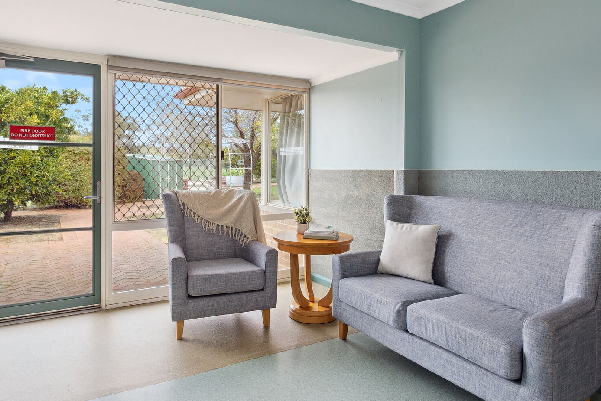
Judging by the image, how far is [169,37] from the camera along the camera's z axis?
3.13m

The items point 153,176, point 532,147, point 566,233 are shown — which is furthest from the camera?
point 153,176

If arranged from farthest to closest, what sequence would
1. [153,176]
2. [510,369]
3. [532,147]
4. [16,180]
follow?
1. [153,176]
2. [16,180]
3. [532,147]
4. [510,369]

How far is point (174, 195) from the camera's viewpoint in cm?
347

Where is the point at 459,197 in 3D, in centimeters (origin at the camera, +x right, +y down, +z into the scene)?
(120, -3, 320)

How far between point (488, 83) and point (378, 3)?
3.50 feet

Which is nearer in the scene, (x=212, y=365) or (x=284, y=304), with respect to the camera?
(x=212, y=365)

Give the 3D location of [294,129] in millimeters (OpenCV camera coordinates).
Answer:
(-82, -854, 4874)

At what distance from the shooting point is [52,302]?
348 centimetres

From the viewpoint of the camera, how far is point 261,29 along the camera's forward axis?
2990 mm

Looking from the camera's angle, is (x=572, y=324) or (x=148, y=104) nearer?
(x=572, y=324)

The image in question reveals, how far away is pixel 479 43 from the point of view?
3084 millimetres

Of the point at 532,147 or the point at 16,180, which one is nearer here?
the point at 532,147

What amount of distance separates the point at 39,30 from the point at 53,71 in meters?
0.55

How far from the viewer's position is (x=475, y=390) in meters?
2.13

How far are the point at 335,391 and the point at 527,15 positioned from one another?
2691 millimetres

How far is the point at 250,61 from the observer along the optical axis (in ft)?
12.7

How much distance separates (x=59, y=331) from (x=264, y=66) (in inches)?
117

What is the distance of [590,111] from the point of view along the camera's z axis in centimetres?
251

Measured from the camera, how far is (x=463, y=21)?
10.5ft

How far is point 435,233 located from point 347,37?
161 centimetres

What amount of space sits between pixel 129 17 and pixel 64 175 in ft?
5.30

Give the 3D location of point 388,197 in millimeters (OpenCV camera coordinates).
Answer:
(684, -30, 3291)
